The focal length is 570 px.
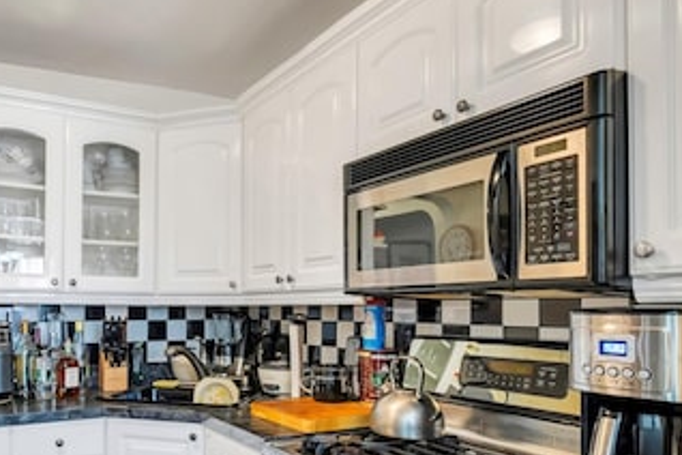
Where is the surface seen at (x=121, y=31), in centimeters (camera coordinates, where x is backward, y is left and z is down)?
(-230, 90, -79)

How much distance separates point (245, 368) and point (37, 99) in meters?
1.51

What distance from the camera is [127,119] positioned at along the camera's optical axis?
2.48 metres

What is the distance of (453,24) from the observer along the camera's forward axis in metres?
1.67

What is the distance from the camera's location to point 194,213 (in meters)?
2.53

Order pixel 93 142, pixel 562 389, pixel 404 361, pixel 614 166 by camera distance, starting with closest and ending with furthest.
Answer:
pixel 614 166, pixel 562 389, pixel 404 361, pixel 93 142

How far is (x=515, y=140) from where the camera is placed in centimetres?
143

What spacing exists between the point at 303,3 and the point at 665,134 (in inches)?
56.1

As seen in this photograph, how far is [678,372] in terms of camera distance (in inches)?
41.6

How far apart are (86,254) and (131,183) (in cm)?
39

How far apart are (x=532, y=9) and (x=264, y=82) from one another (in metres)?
1.15

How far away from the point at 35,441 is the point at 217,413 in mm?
665

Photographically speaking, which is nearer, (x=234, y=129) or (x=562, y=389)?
(x=562, y=389)

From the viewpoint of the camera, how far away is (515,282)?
1389 mm

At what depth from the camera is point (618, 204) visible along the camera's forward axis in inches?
50.7

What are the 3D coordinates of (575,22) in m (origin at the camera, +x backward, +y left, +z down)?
(-1.42, -0.46, -0.41)

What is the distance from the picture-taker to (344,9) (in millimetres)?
2367

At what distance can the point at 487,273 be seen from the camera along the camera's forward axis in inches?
56.7

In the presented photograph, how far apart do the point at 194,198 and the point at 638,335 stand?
6.16ft

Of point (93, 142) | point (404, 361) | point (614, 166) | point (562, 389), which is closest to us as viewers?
point (614, 166)

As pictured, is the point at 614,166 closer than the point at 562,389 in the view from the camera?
Yes

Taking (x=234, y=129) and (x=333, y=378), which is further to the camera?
(x=234, y=129)

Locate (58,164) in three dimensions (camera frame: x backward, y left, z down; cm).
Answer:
(-228, 119, -27)
